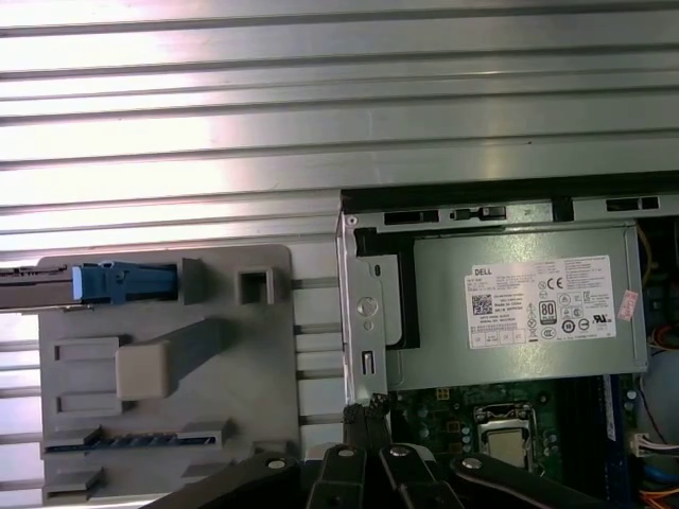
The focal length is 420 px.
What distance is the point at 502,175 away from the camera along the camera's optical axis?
14.85 inches

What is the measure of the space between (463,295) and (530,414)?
202mm

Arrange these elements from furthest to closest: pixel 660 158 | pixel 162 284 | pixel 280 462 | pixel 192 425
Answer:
pixel 660 158, pixel 192 425, pixel 162 284, pixel 280 462

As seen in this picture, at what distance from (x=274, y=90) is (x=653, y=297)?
35.9 centimetres

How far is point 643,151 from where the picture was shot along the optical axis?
1.246 feet

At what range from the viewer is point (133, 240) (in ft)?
1.209

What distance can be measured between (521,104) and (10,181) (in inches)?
18.26

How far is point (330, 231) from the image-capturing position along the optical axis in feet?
1.221

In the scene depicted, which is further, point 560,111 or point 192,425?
point 560,111

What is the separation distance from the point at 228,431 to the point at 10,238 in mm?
257

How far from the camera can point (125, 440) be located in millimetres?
344

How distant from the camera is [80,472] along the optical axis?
349 mm

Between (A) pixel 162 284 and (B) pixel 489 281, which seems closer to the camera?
(B) pixel 489 281

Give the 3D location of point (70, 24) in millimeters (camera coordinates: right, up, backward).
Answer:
(-241, 210, -372)

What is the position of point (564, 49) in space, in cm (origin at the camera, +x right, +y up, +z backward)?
(20.7, 19.3, -38.2)

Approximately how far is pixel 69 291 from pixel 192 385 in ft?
0.577

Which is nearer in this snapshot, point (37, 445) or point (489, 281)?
point (489, 281)

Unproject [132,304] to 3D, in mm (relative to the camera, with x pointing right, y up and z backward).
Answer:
(-178, -39, -358)

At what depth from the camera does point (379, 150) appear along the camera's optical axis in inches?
14.78

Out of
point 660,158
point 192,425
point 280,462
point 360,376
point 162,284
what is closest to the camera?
point 280,462

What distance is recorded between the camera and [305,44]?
376mm

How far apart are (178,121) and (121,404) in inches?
9.77

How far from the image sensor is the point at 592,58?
38.2cm
